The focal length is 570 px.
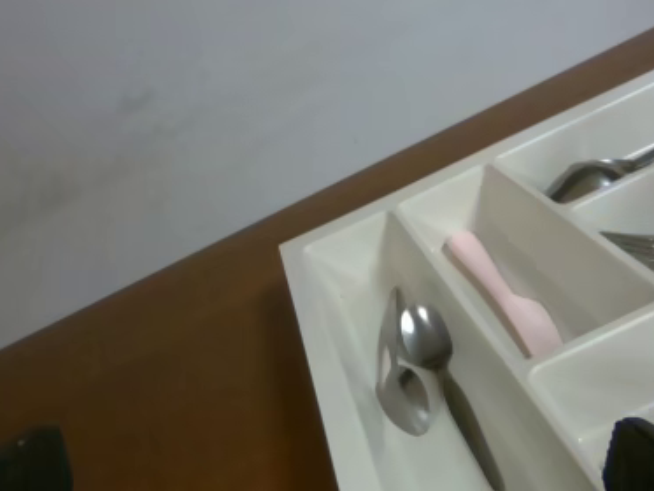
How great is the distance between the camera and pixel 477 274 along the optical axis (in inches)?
15.42

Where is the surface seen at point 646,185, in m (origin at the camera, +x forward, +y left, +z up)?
(0.344, -0.197, 0.037)

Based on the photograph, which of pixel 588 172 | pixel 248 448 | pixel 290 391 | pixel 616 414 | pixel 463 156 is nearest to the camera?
pixel 616 414

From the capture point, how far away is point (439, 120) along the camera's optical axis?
634 mm

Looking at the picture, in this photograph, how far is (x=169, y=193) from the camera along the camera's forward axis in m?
0.602

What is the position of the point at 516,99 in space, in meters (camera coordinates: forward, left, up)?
(0.629, -0.212, 0.163)

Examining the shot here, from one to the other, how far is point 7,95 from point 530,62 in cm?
53.8

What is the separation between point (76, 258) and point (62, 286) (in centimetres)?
3.7

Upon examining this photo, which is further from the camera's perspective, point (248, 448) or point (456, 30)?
point (456, 30)

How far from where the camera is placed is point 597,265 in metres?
0.312

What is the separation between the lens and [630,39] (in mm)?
640

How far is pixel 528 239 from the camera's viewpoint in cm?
38.1

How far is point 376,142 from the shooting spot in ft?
2.064

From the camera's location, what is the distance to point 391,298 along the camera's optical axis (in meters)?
0.412

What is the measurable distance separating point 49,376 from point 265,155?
0.300 m

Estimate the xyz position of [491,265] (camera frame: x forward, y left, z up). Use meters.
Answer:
(0.393, -0.115, -0.014)

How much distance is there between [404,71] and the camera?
605 mm

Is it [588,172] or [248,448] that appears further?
[588,172]

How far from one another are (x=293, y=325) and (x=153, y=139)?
0.263m

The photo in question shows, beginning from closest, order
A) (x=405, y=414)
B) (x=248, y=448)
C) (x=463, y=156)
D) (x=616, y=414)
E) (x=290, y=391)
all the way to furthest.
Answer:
1. (x=616, y=414)
2. (x=405, y=414)
3. (x=248, y=448)
4. (x=290, y=391)
5. (x=463, y=156)

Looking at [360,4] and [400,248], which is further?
[360,4]

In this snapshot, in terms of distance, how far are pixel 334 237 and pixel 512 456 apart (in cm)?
21.2

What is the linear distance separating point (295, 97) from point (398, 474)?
0.412 m
